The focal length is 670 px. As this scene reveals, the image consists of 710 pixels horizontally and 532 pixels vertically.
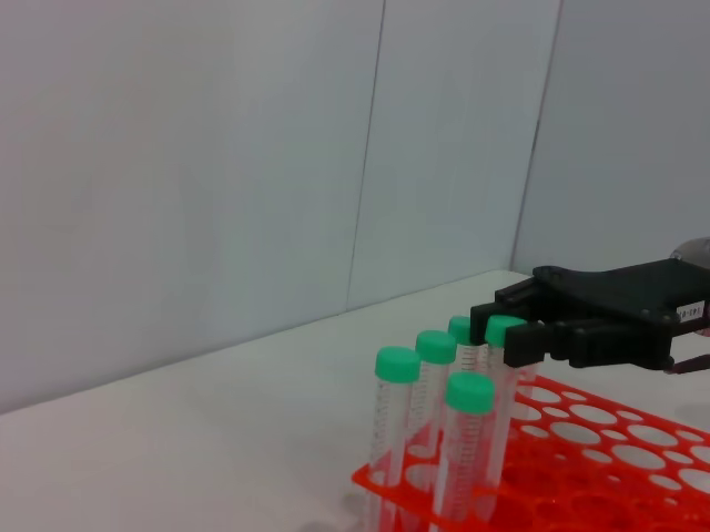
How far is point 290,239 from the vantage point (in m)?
0.63

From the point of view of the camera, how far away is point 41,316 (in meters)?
0.46

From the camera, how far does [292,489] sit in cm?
40.6

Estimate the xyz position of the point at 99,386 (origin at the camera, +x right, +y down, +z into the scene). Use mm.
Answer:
(-185, 88, 506)

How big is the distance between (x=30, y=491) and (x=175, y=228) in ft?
0.72

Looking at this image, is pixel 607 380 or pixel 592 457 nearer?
pixel 592 457

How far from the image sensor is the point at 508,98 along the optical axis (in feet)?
2.87

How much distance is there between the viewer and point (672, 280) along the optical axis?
36.9 cm

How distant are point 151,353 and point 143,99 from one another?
0.20 meters

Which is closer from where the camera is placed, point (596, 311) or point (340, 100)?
point (596, 311)

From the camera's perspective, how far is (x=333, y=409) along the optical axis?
509 mm

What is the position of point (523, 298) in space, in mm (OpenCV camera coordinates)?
(95, 16, 365)

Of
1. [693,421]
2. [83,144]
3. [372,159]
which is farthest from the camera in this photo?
[372,159]

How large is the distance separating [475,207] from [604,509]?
0.58 meters

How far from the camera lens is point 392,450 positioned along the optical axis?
0.33 m

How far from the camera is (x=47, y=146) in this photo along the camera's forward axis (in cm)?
43.3

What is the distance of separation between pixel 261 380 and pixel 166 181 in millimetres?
172

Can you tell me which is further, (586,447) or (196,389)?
(196,389)

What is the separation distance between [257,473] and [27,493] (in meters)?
0.13

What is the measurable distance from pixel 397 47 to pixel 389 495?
483mm

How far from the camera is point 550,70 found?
3.086 feet

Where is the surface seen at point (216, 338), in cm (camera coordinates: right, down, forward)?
(-11.3, 6.1, 58.7)

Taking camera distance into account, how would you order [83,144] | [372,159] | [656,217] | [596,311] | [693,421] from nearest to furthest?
[596,311] → [83,144] → [693,421] → [372,159] → [656,217]
